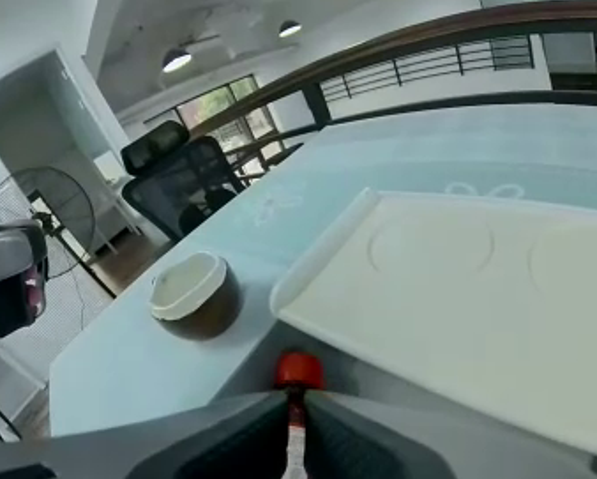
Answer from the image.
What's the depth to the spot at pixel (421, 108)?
73 centimeters.
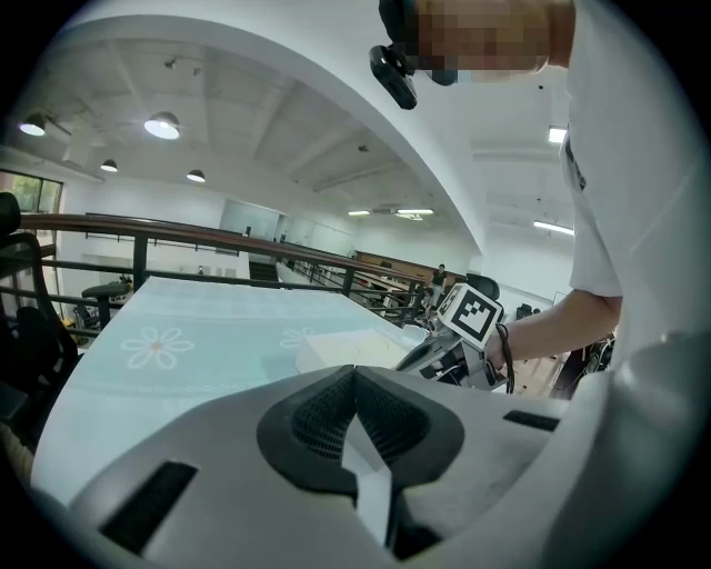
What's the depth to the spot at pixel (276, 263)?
616 centimeters.
